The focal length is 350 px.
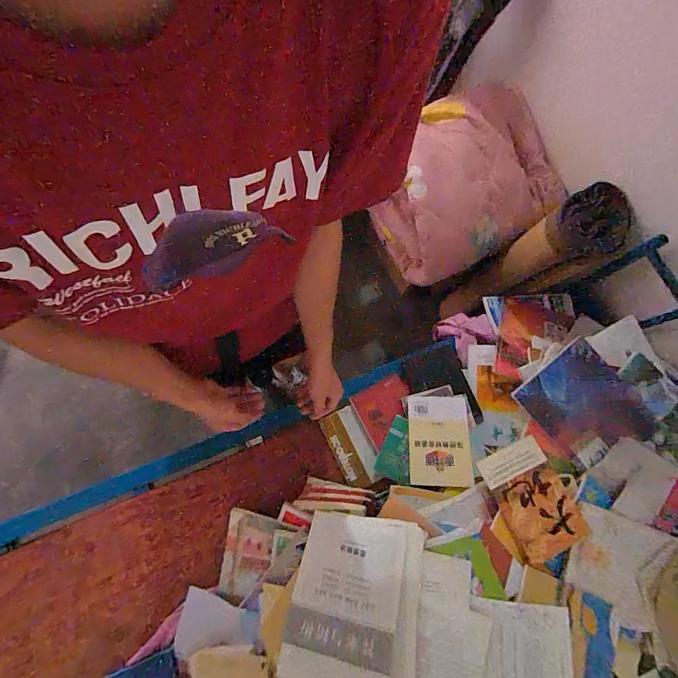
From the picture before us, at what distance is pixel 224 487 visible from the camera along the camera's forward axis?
33.18 inches

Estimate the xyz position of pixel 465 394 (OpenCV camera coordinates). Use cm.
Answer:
(32.2, 14.1, 90.2)

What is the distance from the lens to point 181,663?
0.71 meters

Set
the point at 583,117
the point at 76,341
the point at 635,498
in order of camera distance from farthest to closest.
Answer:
1. the point at 583,117
2. the point at 635,498
3. the point at 76,341

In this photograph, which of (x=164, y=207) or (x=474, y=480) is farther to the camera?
(x=474, y=480)

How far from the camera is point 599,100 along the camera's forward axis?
0.85m

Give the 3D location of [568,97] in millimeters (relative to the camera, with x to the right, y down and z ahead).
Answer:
(576, -606, 890)

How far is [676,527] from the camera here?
2.320ft

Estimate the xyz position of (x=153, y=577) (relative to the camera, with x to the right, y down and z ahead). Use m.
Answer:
(-0.408, 0.524, 0.780)

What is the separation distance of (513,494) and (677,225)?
0.67 meters

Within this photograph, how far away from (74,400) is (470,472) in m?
0.87

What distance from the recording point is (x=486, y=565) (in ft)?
2.09

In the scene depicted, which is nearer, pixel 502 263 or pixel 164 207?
pixel 164 207

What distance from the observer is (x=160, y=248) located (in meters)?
0.27

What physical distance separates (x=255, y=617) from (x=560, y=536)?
2.009 ft

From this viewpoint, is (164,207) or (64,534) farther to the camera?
(64,534)

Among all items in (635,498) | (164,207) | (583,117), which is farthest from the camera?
(583,117)

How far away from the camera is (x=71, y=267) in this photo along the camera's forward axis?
24.2 cm

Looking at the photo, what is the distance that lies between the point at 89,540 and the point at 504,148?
143.1cm

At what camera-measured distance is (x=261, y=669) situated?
0.67 meters

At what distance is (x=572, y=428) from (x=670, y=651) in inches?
17.79

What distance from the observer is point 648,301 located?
32.86 inches

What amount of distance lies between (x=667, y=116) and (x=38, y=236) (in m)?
1.09
